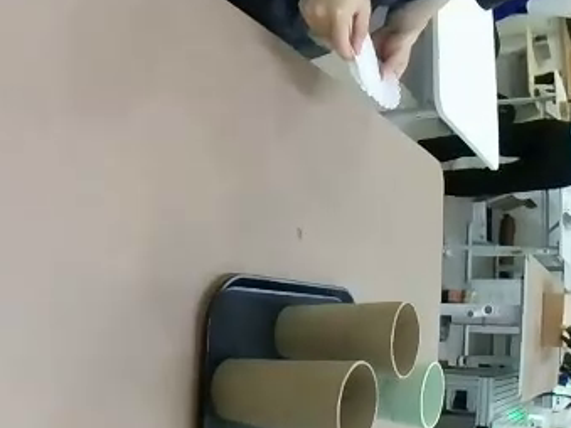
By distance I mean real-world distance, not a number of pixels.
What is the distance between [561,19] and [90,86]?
4725mm

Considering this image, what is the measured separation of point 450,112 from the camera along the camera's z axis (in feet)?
4.67

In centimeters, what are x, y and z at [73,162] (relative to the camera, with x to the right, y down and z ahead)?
(-17.7, -4.5, 48.8)

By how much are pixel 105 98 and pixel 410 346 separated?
43.3 cm

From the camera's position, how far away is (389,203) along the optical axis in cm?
103.1

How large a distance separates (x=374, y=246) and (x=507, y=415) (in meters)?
1.89

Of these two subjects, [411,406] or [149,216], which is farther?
[411,406]

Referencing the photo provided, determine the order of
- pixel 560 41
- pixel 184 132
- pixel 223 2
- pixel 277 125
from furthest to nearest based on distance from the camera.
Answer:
1. pixel 560 41
2. pixel 277 125
3. pixel 223 2
4. pixel 184 132

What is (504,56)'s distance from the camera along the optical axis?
4460 millimetres

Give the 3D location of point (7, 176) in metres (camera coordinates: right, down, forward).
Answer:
(-0.212, -0.033, 0.435)

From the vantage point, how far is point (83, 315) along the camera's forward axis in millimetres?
489

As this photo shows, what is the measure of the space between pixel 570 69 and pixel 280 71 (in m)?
4.29

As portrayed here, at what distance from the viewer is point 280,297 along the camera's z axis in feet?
2.41

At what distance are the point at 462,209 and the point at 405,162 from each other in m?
3.65

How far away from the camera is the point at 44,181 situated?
1.520 feet

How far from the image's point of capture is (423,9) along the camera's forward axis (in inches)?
35.07

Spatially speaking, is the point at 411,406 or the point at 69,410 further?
the point at 411,406

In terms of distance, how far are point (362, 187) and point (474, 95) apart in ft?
2.71

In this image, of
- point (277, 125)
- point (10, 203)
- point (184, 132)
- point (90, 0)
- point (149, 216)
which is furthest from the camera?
point (277, 125)

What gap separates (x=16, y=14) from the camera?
1.441ft

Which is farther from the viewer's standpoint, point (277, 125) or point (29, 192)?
point (277, 125)

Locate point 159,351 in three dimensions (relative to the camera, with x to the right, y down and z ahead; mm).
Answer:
(-121, 128, 560)

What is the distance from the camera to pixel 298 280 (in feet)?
2.45
